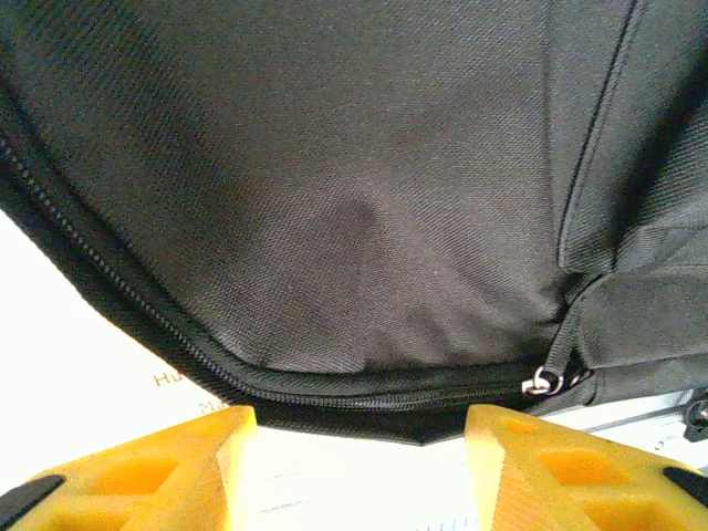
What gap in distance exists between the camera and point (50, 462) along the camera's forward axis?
237 millimetres

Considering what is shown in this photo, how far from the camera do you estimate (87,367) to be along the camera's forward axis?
22.3cm

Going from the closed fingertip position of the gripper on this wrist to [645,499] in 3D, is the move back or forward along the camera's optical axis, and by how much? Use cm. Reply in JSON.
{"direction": "back", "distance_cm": 3.6}

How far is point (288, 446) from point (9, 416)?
0.151 meters

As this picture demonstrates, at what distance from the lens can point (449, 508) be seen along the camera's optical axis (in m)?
0.347

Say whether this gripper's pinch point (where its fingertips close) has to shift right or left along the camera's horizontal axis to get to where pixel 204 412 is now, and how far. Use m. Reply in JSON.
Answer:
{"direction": "left", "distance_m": 0.088}

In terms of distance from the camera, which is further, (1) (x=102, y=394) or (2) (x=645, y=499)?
(1) (x=102, y=394)

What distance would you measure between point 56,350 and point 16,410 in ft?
0.138

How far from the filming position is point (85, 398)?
0.752 ft

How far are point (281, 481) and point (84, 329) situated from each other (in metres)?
0.158

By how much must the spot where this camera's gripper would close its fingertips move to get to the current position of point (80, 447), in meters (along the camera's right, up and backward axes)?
(-0.154, -0.066, -0.145)

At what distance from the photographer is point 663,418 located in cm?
38.0

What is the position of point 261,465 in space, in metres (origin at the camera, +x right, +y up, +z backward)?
(-0.060, -0.128, -0.277)

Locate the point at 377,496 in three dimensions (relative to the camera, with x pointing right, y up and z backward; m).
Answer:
(0.017, -0.171, -0.319)

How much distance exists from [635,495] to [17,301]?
243 mm

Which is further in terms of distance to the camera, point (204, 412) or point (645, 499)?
point (204, 412)

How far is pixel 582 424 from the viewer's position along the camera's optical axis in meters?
0.350

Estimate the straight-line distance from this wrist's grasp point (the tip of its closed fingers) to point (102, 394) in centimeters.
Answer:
19.7

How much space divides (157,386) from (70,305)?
62 millimetres

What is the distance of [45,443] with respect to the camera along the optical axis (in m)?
0.233

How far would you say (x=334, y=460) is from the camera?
11.53 inches

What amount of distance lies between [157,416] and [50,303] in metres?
0.084

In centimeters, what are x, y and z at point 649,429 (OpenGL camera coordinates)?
(26.1, -14.6, -38.0)

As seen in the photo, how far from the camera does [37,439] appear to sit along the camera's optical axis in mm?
231
